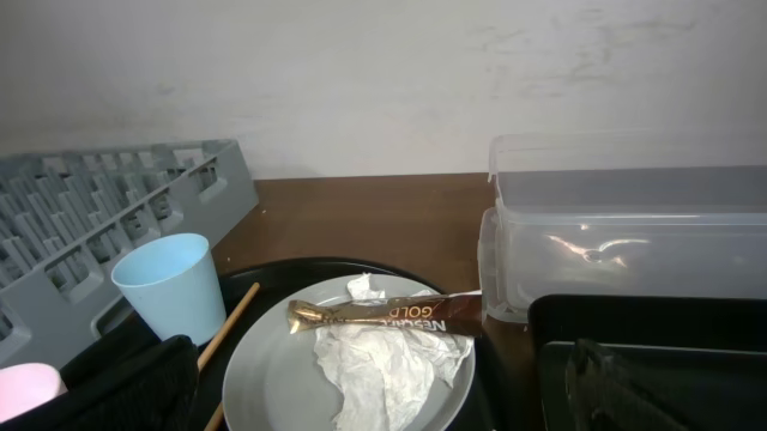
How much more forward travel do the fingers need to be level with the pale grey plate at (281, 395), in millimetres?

Still 136 mm.

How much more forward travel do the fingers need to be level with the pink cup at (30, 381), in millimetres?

Still 94 mm.

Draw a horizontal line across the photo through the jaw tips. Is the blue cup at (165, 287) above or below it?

The blue cup at (165, 287) appears above the jaw tips in the photo.

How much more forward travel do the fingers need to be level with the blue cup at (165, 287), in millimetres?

Still 175 mm.

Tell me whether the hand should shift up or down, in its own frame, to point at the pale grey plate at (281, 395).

It's down.

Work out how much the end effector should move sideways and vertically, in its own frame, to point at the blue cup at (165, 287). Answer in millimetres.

It's 167 mm left and 104 mm down.

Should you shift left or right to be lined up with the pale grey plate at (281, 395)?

Left, I think.

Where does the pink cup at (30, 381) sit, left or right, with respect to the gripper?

Left, judging by the image.

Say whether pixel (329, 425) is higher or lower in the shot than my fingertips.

In the shot, pixel (329, 425) appears lower than the fingertips.

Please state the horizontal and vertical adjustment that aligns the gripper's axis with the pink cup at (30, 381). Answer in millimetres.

The gripper should go 208 mm left and 114 mm down.

